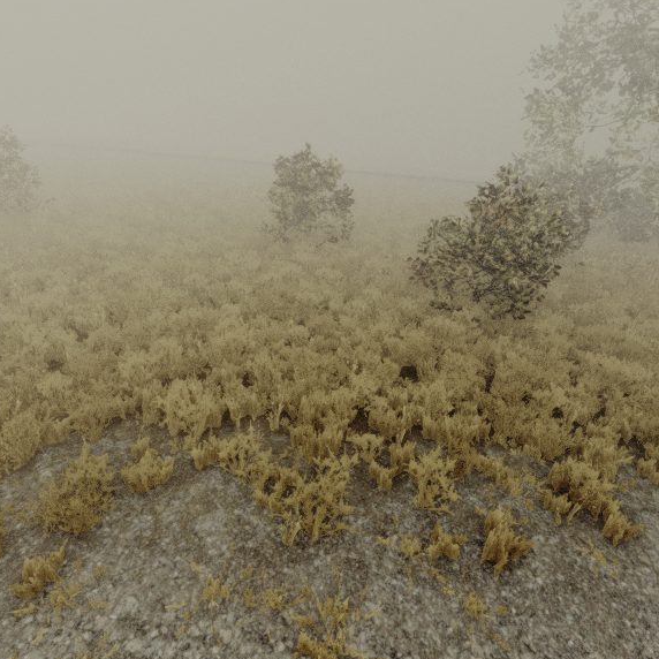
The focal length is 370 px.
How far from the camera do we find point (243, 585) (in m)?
3.13

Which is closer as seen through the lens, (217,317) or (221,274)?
(217,317)

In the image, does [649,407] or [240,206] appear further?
[240,206]

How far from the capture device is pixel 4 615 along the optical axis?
2.92 metres

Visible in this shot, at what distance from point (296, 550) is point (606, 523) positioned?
325 cm

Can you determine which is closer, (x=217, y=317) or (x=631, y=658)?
(x=631, y=658)

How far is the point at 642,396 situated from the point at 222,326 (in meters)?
7.26

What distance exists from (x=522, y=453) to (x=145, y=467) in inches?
187

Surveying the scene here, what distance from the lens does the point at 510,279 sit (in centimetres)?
785

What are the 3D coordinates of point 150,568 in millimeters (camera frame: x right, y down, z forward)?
(-1609, 2140, 3318)

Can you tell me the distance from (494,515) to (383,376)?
2474 millimetres

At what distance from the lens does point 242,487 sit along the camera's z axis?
4.15 metres

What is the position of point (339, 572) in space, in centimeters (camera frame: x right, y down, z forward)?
(9, 224, 344)

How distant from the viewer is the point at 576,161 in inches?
511

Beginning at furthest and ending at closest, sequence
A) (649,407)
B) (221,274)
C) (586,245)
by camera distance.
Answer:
(586,245), (221,274), (649,407)

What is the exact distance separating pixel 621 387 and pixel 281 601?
663 centimetres

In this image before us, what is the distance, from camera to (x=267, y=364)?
6085mm

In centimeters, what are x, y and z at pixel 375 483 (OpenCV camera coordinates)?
(53, 180, 436)

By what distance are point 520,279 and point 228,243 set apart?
833 cm

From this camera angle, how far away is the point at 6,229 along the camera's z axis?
10.3 meters

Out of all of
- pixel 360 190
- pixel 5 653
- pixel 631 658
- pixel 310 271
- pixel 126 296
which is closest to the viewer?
pixel 5 653

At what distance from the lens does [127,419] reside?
5.11 m

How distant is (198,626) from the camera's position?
298 centimetres
